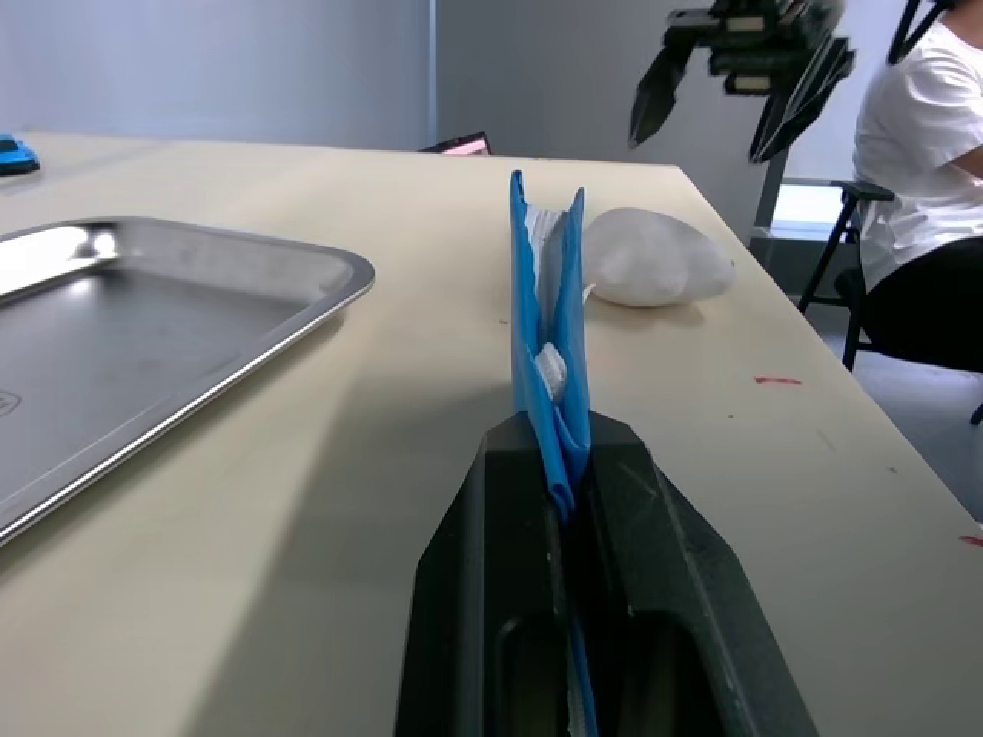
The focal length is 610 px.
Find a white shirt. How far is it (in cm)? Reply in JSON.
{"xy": [919, 122], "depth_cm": 104.8}
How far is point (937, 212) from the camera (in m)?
1.08
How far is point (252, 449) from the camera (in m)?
0.21
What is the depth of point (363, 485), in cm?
19.2
